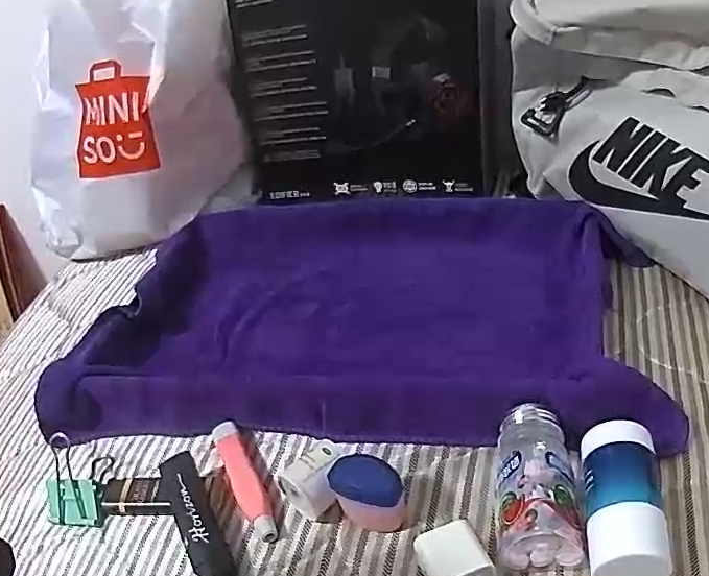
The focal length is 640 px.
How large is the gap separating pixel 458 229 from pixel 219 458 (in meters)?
0.24

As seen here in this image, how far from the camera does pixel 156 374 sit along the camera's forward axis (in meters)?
0.43

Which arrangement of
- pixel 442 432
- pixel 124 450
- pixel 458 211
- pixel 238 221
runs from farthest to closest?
pixel 238 221 → pixel 458 211 → pixel 124 450 → pixel 442 432

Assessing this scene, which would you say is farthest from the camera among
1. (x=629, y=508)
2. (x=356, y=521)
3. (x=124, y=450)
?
(x=124, y=450)

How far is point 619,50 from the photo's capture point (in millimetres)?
408

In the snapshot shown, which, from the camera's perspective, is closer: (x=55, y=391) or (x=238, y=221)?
(x=55, y=391)

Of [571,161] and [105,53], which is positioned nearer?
[571,161]

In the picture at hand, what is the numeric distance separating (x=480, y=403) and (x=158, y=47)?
401mm

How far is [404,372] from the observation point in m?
0.38

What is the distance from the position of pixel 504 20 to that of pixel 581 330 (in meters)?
0.29

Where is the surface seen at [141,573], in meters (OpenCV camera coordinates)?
(-0.121, 0.140, 0.306)

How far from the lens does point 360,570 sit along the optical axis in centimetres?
28.0

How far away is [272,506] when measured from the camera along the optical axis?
324 millimetres

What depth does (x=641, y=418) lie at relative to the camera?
297 mm

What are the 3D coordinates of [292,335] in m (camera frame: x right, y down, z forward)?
(-0.042, 0.031, 0.435)

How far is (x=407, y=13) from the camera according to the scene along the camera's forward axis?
48.0 centimetres

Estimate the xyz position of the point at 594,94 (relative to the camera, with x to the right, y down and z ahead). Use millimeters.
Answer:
(168, -152, 444)

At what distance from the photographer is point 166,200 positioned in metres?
0.57

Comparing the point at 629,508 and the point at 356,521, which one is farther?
the point at 356,521

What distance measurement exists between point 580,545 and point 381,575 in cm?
9.3

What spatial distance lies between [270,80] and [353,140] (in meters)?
0.09

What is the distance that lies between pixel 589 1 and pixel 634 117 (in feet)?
0.31

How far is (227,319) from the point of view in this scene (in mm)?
467
